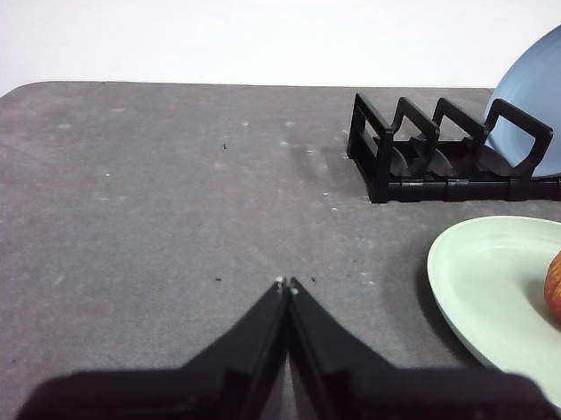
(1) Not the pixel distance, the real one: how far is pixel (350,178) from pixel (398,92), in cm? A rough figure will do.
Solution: 38
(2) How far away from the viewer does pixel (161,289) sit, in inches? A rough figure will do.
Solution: 11
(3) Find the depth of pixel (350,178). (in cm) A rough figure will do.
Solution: 45
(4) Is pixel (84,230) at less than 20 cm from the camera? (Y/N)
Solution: N
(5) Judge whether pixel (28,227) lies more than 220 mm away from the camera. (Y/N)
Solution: Y
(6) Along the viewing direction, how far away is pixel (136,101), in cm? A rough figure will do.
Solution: 63
